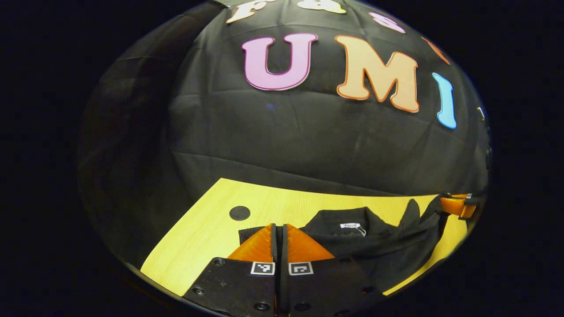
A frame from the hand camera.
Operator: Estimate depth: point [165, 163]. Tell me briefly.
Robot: That's 20.8 inches.
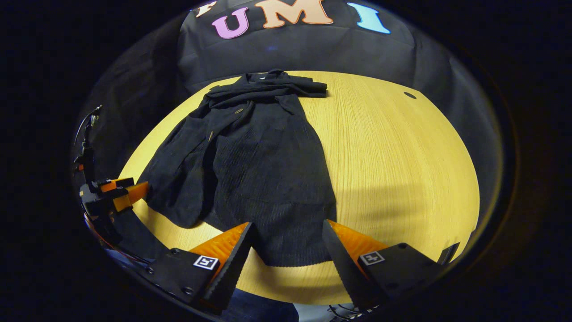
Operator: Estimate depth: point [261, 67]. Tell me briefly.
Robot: That's 24.8 inches.
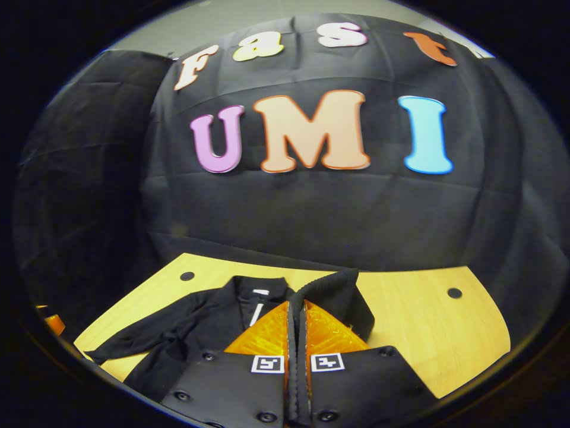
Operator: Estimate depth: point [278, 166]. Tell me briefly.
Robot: That's 25.7 inches.
